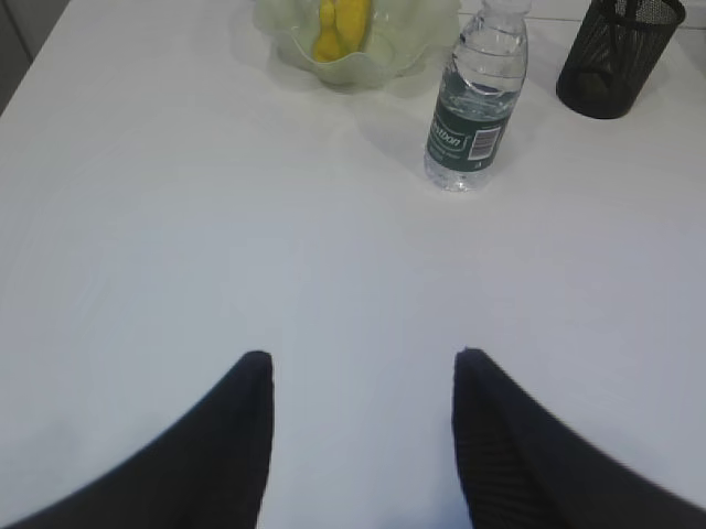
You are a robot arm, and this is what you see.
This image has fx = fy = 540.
range to the point at column 490, row 387: 4 inches
the point at column 87, row 96 depth estimate: 20 inches
the point at column 562, row 443 depth value: 3 inches
the point at column 281, row 45 z-depth: 21 inches
